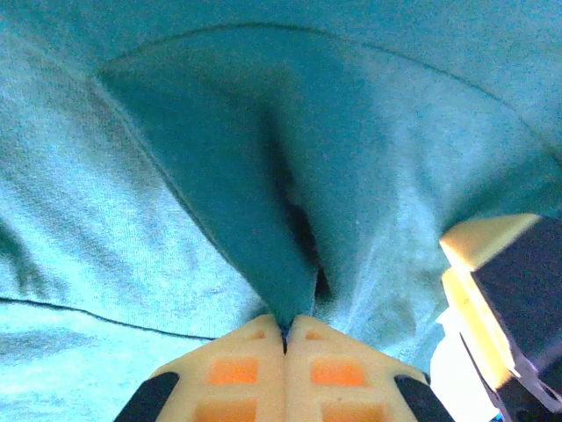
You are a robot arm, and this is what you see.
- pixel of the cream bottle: no cream bottle visible
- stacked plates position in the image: stacked plates not found
